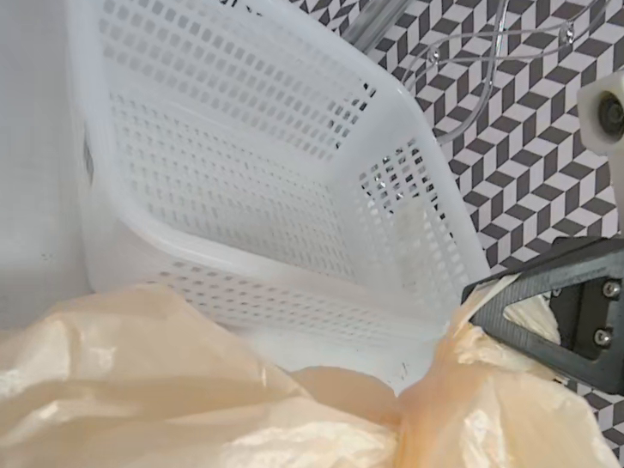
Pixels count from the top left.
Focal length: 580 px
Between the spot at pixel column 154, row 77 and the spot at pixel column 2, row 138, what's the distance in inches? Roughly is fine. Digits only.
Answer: 6
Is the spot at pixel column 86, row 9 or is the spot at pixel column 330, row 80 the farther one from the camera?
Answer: spot at pixel column 330, row 80
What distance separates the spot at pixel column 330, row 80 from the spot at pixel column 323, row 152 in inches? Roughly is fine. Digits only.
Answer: 3
